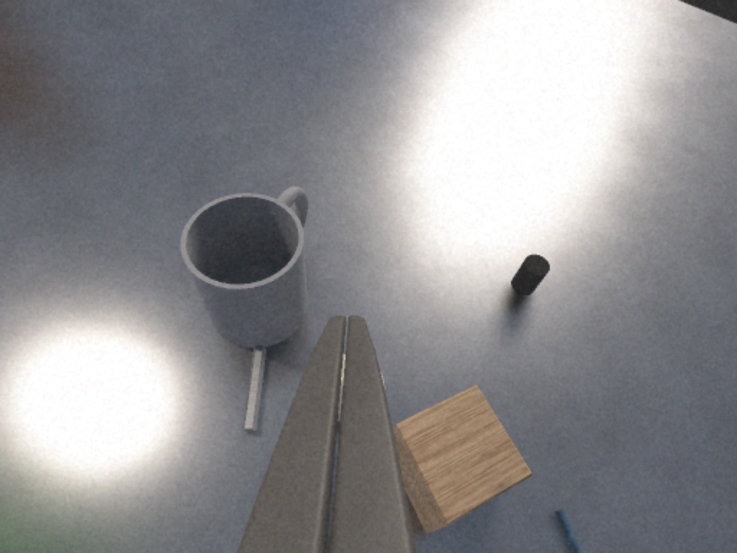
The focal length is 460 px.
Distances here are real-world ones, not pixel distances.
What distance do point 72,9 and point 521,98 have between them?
1.708 feet

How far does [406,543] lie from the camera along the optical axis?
97mm

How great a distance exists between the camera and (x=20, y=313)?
320 mm

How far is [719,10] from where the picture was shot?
2134 mm

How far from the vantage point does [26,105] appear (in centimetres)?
43.2

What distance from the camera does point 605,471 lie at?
11.62 inches

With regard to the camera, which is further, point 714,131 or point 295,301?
point 714,131

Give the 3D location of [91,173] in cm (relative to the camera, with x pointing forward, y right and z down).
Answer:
(39.4, -23.9, -8.9)

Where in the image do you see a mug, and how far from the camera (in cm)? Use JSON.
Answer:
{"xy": [248, 255], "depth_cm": 34.2}

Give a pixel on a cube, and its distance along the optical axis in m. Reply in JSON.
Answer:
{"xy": [457, 458], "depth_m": 0.240}

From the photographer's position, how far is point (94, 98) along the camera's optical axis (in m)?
0.446

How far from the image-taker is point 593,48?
1.885 ft

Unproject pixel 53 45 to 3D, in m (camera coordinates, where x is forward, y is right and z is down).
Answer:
(0.485, -0.334, -0.245)

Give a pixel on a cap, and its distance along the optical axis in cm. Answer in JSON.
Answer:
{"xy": [530, 274], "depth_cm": 34.1}

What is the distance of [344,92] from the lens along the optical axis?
19.04 inches

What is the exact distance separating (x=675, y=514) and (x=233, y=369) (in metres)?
0.296

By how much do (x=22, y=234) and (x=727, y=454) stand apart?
1.756ft

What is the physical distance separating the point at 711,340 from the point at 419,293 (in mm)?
230

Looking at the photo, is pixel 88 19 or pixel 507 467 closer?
pixel 507 467

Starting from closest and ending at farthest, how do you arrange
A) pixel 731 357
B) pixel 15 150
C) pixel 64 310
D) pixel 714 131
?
pixel 64 310
pixel 731 357
pixel 15 150
pixel 714 131
